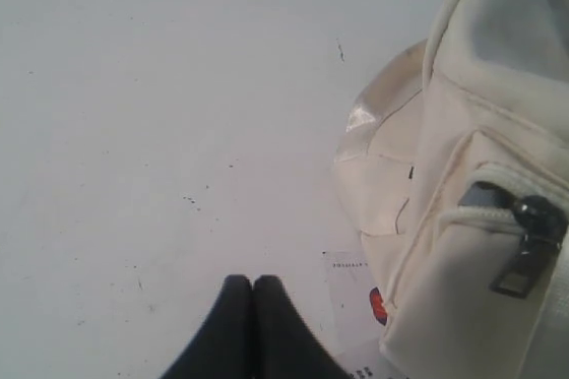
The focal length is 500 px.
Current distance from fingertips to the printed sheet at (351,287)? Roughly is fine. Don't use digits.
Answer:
Seventeen centimetres
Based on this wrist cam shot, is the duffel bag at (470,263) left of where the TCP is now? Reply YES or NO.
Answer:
NO
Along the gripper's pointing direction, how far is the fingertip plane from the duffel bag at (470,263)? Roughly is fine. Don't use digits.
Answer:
Three centimetres
